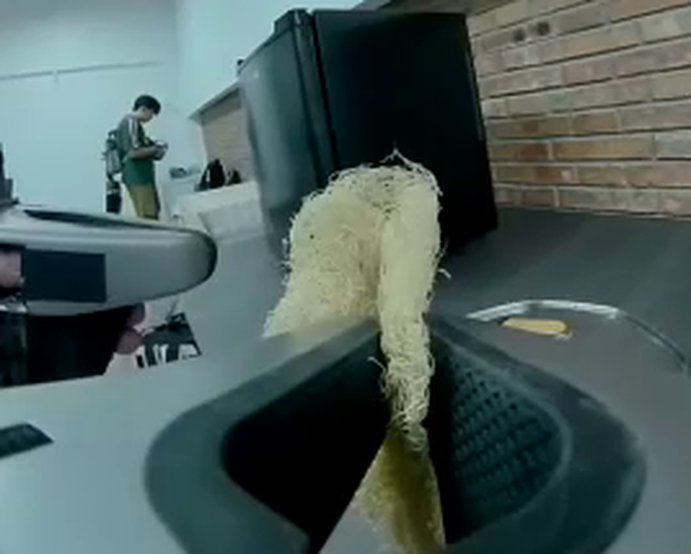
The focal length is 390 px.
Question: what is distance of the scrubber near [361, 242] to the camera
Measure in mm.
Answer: About 124 mm

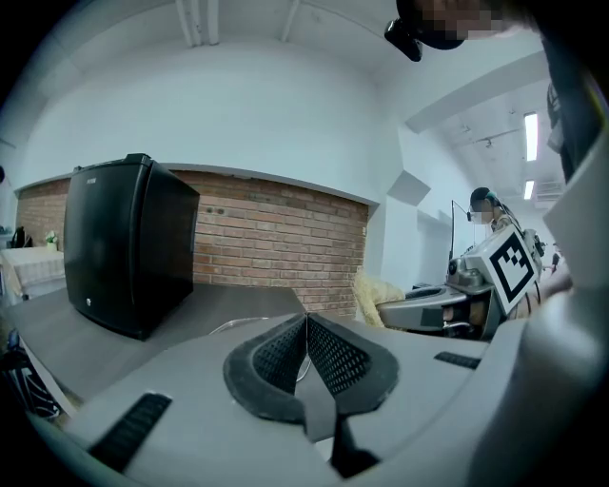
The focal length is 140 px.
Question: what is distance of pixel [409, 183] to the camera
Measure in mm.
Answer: About 872 mm

